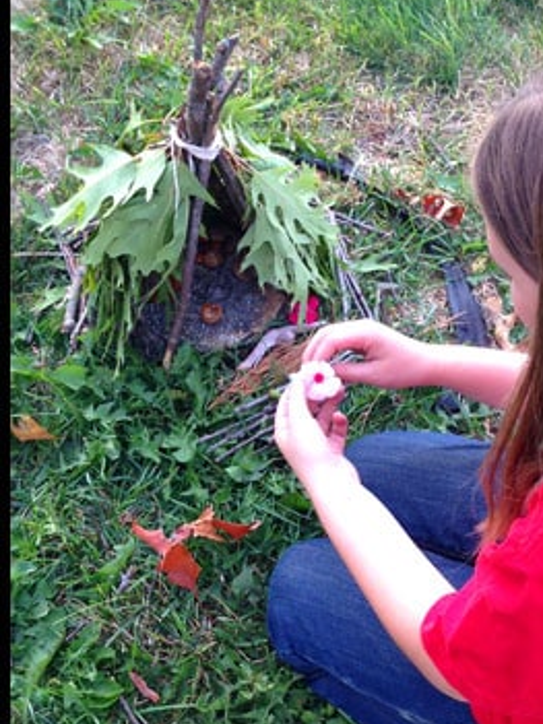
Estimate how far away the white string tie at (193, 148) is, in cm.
176.6
